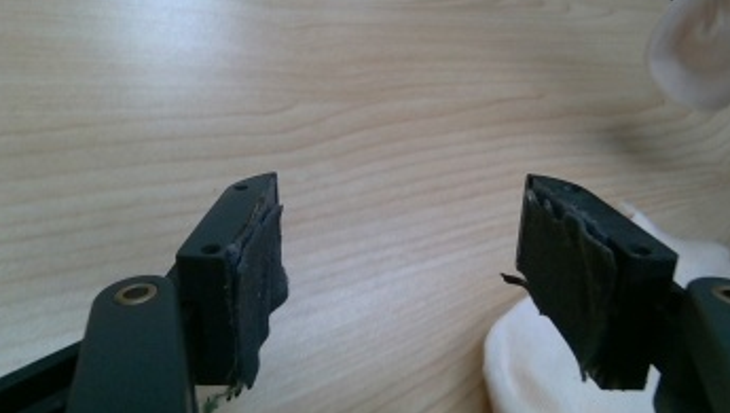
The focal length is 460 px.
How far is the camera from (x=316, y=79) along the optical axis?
19.5 centimetres

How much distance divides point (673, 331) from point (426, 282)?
92 mm

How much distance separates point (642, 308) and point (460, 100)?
0.555ft

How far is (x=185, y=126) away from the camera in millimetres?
155

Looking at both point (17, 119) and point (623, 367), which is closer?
point (623, 367)

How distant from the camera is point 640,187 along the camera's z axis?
248 mm

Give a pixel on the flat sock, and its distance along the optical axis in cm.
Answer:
(551, 392), 15.1 cm

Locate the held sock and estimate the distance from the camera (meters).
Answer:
[726, 28], 0.215 meters

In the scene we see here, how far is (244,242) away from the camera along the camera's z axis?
7.0 centimetres

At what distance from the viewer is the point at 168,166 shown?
144mm

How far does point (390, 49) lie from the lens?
0.230m

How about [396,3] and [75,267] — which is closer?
[75,267]

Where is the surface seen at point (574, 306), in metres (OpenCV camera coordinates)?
(0.038, 0.018, 0.084)

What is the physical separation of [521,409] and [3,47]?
0.199 metres

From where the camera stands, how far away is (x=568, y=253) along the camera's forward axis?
0.086 meters

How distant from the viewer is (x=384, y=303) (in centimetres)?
14.7

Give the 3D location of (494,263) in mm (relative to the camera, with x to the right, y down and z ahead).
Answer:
(49, 22, 175)

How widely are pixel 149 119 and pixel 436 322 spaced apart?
0.382ft

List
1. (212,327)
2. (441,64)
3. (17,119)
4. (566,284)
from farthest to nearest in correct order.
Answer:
(441,64) → (17,119) → (566,284) → (212,327)
